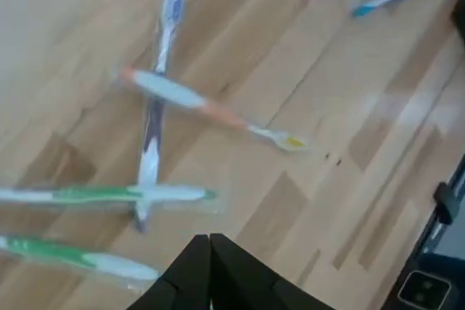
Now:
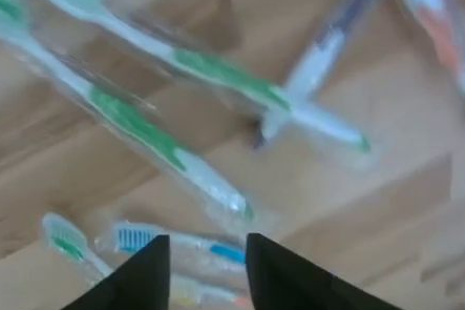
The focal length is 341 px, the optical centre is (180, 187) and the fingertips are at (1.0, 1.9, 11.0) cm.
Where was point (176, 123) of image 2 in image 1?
[77, 236]
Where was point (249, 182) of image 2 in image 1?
[150, 254]
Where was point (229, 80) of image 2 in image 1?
[96, 196]
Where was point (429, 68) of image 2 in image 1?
[231, 134]
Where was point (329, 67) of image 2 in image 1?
[159, 160]
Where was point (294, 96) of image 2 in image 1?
[145, 186]
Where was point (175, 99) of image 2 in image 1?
[69, 221]
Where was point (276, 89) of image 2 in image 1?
[130, 188]
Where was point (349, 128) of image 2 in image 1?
[194, 190]
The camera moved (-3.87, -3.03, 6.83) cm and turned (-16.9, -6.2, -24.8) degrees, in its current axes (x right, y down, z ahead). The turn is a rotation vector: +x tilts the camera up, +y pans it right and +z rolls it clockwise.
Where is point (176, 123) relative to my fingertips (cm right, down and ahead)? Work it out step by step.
In image 1: (77, 236)
Lens distortion: small
Without the rotation = (77, 236) rotated by (16.9, 6.2, 24.8) degrees = (124, 98)
Parallax in x = 124 - 176 = -52 px
Pixels from centre = 124 - 180 = -56 px
Depth = (focal length · move right - pixels from centre · move ahead) / parallax = (341 · (-3.87) - (-56) · 6.83) / (-52) = (-1319.67 - (-382.48)) / (-52) = -937.19 / (-52) = 18.0 cm
Right of the camera = (x - centre x) · depth / focal length = (176 - 180) · 18.0 / 341 = -0.2 cm
Down from the camera = (y - centre y) · depth / focal length = (123 - 187) · 18.0 / 341 = -3.4 cm
From the fingertips = (right, down, depth) - fingertips = (-0.2, -3.4, 18.0) - (1.0, 1.9, 11.0) = (-1.2, -5.3, 7.0) cm
Is that point where the fingertips would close? no
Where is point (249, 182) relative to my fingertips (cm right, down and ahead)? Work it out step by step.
In image 1: (150, 254)
Lens distortion: small
Without the rotation = (150, 254) rotated by (16.9, 6.2, 24.8) degrees = (183, 145)
Parallax in x = 183 - 249 = -66 px
Pixels from centre = 183 - 180 = 3 px
Depth = (focal length · move right - pixels from centre · move ahead) / parallax = (341 · (-3.87) - 3 · 6.83) / (-66) = (-1319.67 - 20.49) / (-66) = -1340.16 / (-66) = 20.3 cm
Right of the camera = (x - centre x) · depth / focal length = (249 - 180) · 20.3 / 341 = 4.1 cm
Down from the camera = (y - centre y) · depth / focal length = (182 - 187) · 20.3 / 341 = -0.3 cm
From the fingertips = (right, down, depth) - fingertips = (4.1, -0.3, 20.3) - (1.0, 1.9, 11.0) = (3.1, -2.2, 9.3) cm
Is that point where the fingertips would close? no
